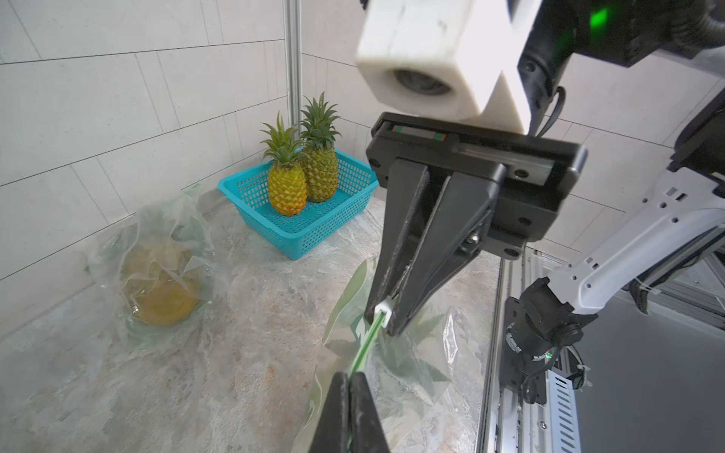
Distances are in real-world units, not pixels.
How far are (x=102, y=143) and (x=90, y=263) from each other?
196 mm

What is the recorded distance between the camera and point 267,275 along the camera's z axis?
20.95 inches

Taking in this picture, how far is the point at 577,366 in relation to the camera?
466mm

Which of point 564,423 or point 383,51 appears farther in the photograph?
point 564,423

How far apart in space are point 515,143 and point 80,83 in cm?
59.2

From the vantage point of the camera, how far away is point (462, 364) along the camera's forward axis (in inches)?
17.81

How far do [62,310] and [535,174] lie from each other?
67.7 cm

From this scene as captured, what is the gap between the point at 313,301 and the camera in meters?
0.502

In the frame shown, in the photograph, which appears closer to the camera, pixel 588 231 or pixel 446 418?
pixel 446 418

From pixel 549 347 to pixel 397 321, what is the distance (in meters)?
0.453

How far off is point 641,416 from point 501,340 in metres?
0.227

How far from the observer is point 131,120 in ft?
1.511

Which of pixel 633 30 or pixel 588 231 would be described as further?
pixel 588 231

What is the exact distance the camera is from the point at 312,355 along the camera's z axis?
42.9 centimetres

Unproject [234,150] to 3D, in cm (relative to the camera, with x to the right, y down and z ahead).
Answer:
(-31.2, -21.3, 67.0)

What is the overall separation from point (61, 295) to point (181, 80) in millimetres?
431

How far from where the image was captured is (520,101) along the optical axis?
0.330 ft

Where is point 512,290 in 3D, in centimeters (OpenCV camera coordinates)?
(36.7, 11.4, 57.9)

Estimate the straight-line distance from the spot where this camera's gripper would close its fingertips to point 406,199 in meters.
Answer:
0.084

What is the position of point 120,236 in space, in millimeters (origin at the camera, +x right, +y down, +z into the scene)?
(-426, -2, 466)

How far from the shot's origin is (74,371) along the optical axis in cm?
37.2

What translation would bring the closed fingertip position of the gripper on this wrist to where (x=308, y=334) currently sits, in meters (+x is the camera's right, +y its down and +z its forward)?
(-0.079, 0.114, 0.359)

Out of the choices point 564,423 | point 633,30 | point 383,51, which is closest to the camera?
point 383,51

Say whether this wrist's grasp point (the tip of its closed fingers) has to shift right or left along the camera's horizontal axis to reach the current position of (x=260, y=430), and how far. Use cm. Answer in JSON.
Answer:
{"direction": "left", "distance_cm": 12.7}

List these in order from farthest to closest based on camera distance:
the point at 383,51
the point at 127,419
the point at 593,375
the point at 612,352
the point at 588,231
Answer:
the point at 588,231, the point at 612,352, the point at 593,375, the point at 127,419, the point at 383,51

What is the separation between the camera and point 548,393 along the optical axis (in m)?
0.428

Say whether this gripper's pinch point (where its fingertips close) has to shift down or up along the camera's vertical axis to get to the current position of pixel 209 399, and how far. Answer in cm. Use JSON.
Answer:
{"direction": "down", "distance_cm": 17.1}
